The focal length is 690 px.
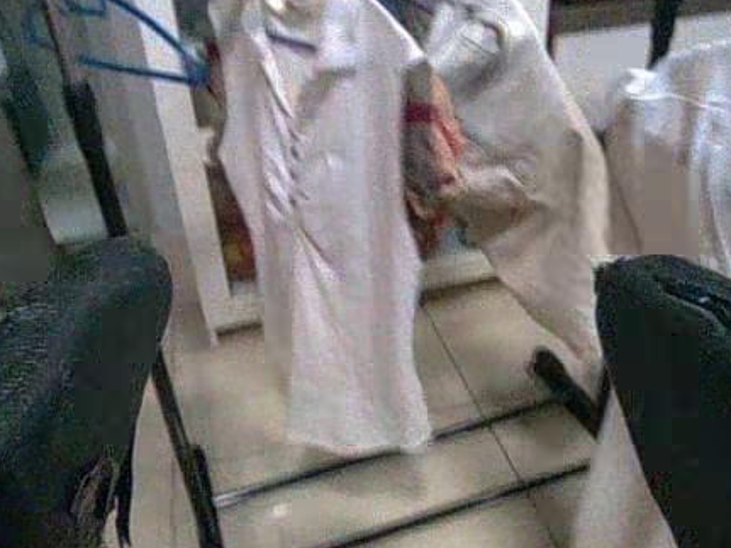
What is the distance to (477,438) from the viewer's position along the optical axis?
113.9cm

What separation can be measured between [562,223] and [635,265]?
2.110 feet

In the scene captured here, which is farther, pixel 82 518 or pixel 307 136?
pixel 307 136

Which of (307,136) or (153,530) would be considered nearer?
(307,136)

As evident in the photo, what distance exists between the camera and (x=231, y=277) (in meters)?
1.31

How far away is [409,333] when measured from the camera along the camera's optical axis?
80.3cm

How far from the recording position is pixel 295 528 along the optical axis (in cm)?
102.2

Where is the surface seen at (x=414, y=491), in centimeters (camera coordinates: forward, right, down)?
(106.4, 7.2, 32.7)

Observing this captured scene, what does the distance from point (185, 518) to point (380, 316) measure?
1.586 ft

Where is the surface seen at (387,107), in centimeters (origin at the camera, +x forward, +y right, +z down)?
(65.2, 2.1, -15.8)

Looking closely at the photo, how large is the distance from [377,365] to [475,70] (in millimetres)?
367

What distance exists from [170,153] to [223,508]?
0.57 m

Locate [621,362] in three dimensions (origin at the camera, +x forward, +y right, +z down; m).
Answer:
(0.095, 0.034, 0.012)

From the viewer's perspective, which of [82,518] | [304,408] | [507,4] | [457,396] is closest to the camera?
[82,518]

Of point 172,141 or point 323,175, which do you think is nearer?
point 323,175

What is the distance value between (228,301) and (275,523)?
0.44 meters

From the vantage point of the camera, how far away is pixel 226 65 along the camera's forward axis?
736 millimetres

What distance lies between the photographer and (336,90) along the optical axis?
67.2 centimetres

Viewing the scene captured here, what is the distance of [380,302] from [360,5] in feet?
1.07

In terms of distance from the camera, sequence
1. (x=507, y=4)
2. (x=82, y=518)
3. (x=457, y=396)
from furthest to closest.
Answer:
(x=457, y=396) > (x=507, y=4) > (x=82, y=518)

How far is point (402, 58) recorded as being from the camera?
0.62m

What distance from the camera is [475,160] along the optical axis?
70.5 centimetres

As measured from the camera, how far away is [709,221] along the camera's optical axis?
0.46m
